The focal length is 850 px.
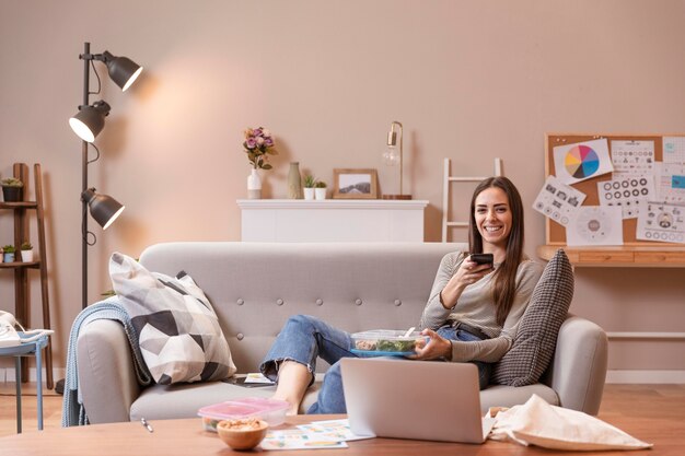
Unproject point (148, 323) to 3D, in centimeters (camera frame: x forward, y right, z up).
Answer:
(264, -61, -30)

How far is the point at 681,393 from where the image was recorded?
4500mm

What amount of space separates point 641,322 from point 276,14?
2.69m

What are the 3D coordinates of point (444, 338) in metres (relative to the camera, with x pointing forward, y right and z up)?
(2.63, 0.32, -0.34)

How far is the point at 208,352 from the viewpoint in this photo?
2719mm

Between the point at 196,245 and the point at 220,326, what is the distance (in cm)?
32

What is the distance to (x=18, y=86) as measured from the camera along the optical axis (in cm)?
473

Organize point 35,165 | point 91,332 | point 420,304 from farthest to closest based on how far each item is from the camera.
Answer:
1. point 35,165
2. point 420,304
3. point 91,332

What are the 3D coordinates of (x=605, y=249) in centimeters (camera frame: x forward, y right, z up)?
(432, 134, -11)

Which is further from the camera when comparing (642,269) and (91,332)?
(642,269)

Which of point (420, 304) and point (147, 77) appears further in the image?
point (147, 77)

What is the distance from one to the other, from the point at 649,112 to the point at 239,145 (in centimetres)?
233

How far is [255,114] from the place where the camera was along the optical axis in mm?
4746

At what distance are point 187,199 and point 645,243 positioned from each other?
2.57m

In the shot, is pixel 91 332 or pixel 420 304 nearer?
pixel 91 332

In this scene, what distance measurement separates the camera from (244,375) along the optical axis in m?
2.91

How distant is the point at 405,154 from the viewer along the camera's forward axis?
15.6 ft

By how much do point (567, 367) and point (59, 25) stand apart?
3526 millimetres

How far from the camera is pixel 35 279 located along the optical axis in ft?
15.6

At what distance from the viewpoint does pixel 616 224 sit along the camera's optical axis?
4.71 meters

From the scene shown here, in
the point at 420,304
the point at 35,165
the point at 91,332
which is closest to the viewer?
the point at 91,332

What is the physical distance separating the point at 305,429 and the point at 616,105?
359cm

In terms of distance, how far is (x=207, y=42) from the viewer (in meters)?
4.74
